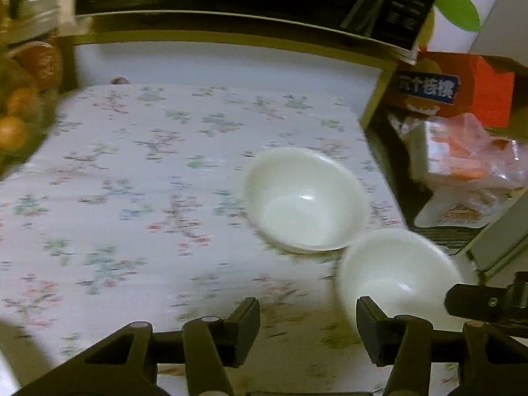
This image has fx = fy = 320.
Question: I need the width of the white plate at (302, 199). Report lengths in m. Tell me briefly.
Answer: Maybe 0.113 m.

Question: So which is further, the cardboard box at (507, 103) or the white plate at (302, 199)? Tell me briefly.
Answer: The cardboard box is more distant.

